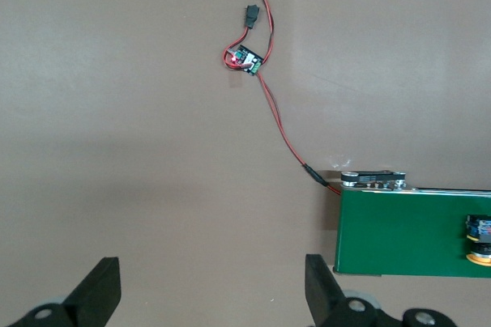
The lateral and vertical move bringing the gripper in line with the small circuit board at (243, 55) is 26 millimeters to the right and 184 millimeters up.
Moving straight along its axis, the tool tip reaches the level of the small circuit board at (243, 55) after 404 millimeters.
